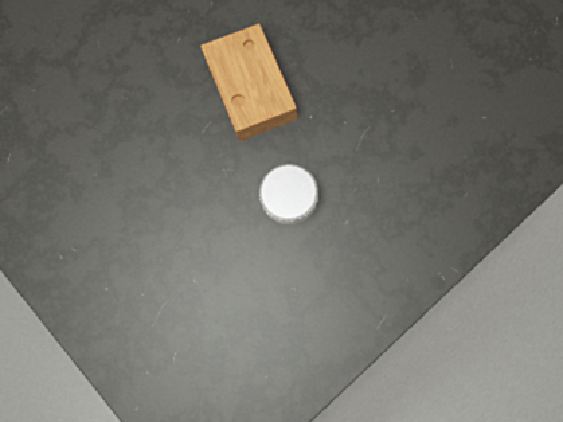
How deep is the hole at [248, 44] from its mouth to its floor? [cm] 0.9
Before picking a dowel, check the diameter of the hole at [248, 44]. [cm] 1.7
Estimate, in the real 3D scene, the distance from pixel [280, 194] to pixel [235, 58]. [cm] 21.7
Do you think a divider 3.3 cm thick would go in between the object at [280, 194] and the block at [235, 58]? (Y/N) Y.
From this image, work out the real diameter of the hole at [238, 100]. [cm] 2.0
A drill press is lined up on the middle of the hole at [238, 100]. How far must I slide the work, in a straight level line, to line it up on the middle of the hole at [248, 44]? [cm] 9.1
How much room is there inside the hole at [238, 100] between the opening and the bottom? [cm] 0.8
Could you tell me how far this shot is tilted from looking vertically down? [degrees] 13
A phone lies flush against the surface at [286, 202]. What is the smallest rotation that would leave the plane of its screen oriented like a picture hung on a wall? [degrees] 90
